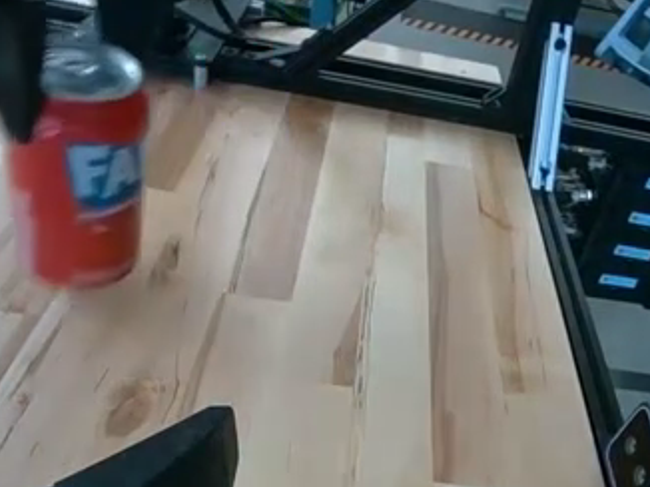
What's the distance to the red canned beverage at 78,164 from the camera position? 12.0 inches
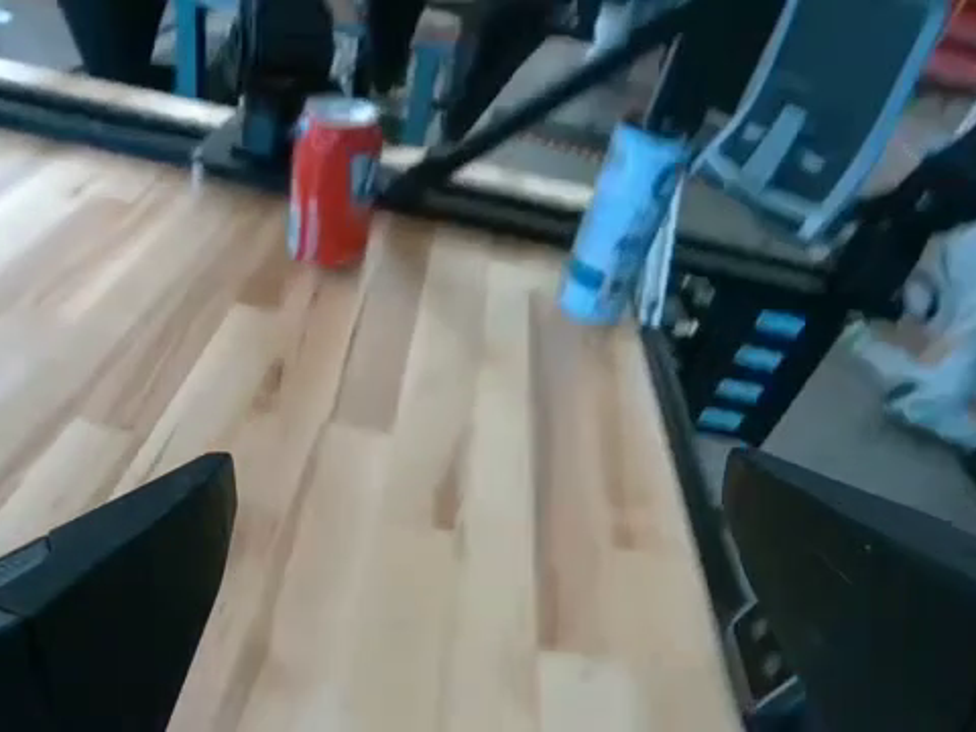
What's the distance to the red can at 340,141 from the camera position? 18.7 inches
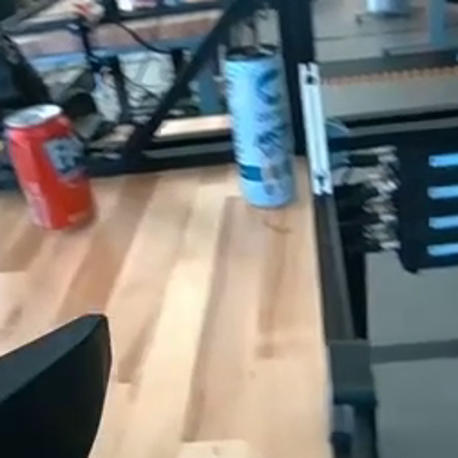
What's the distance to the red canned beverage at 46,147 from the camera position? 22.9 inches
